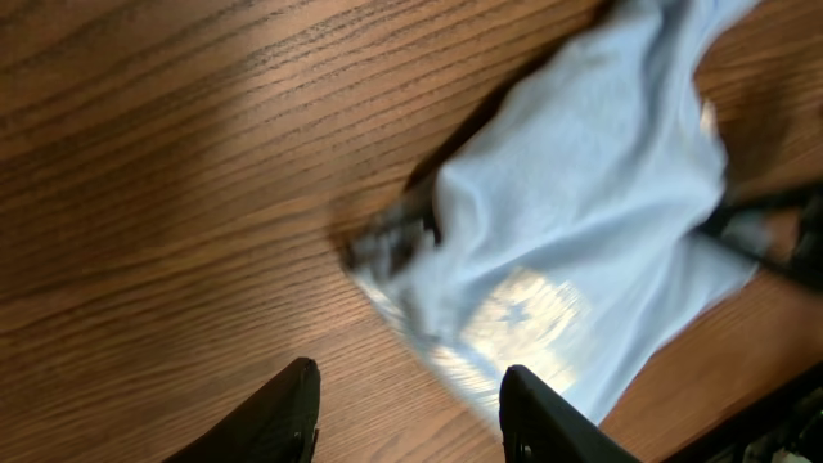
In this image, is the blue cloth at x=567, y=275 less than 90 mm from the tips of the fingers? Write 1 for yes and 0 for no. Answer: 0
